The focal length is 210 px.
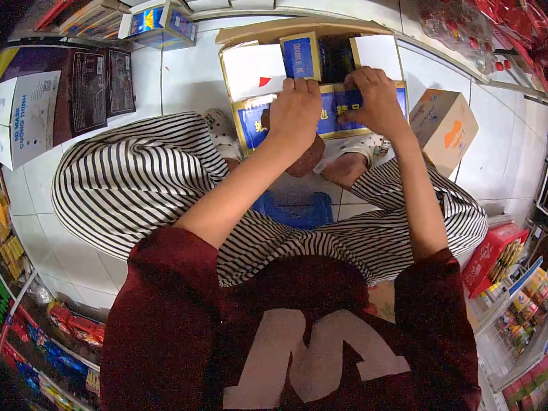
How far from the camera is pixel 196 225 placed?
0.211 metres

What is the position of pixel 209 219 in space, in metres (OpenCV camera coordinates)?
(-0.068, 0.015, 0.215)

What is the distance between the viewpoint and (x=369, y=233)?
0.370m

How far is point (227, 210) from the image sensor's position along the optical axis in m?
0.221

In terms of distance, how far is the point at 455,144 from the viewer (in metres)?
0.383

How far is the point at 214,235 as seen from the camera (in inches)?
8.72

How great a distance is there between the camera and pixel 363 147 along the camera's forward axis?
0.461 m

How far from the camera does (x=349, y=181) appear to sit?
44.8cm

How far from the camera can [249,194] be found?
0.230 metres

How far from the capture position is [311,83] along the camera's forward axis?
0.860 feet

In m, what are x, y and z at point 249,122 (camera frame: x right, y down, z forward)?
(-0.040, -0.133, 0.319)
